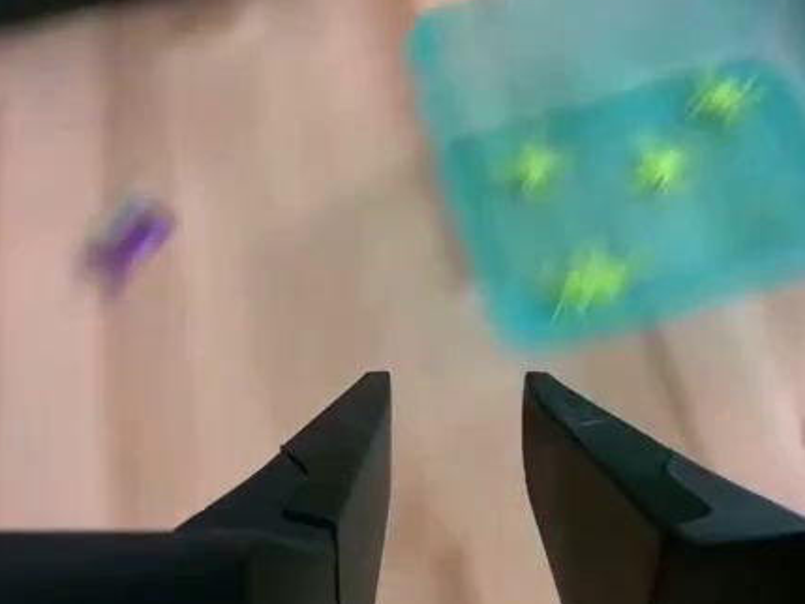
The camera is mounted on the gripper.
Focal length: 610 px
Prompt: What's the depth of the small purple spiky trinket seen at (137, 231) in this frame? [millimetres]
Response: I'd estimate 271 millimetres.

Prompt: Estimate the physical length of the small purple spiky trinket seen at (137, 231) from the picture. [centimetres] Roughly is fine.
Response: 4 centimetres.

